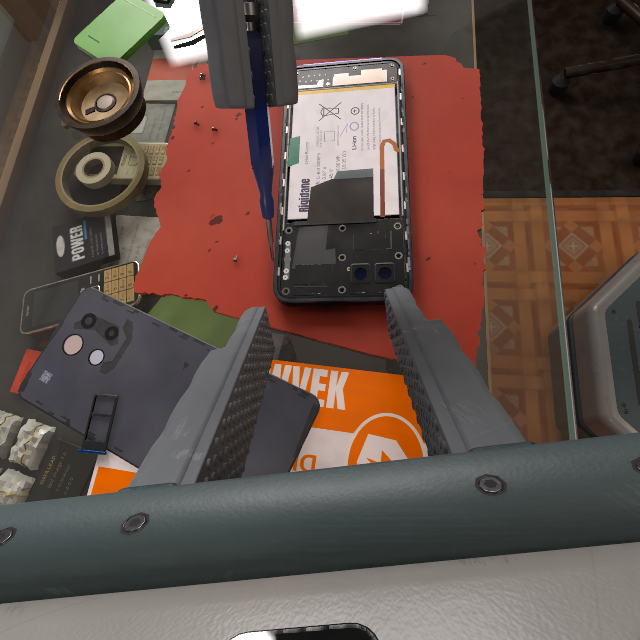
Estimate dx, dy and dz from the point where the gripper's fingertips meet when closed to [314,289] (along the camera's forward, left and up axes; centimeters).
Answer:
(2.5, 0.7, 1.7)

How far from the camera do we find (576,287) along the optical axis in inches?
45.22

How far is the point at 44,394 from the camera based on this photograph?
24.3 cm

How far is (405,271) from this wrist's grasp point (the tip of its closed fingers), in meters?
0.054

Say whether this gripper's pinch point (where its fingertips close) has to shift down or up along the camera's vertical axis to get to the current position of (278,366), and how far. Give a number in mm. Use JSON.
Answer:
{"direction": "down", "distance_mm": 25}

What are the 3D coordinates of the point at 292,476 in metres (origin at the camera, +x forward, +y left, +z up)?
(0.077, 0.005, -0.028)

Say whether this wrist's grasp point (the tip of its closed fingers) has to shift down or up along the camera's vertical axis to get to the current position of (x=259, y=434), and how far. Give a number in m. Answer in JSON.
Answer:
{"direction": "down", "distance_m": 0.059}

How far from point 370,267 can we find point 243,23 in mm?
122

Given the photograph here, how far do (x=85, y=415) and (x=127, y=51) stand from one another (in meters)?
0.258

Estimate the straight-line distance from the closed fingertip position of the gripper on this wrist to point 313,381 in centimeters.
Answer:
3.8

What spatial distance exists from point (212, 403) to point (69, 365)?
165 millimetres

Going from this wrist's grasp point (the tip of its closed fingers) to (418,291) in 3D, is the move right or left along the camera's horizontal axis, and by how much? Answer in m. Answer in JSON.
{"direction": "right", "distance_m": 0.049}

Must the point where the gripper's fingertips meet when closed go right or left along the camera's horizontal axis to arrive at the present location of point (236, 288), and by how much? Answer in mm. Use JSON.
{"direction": "left", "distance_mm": 52}

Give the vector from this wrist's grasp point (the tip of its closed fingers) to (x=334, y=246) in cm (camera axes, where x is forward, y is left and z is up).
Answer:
(3.1, -0.4, 4.1)

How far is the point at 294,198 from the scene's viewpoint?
0.251 meters

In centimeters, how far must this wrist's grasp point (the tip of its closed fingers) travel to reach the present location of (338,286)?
3.1

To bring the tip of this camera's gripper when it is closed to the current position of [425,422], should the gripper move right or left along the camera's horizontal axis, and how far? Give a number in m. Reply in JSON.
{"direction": "right", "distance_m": 0.027}

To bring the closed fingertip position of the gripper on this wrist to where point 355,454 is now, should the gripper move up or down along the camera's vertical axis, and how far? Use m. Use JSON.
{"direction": "down", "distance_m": 0.066}

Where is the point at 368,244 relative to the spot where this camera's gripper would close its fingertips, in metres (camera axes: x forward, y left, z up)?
(0.028, -0.023, 0.042)

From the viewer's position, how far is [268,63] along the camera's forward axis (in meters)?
0.178
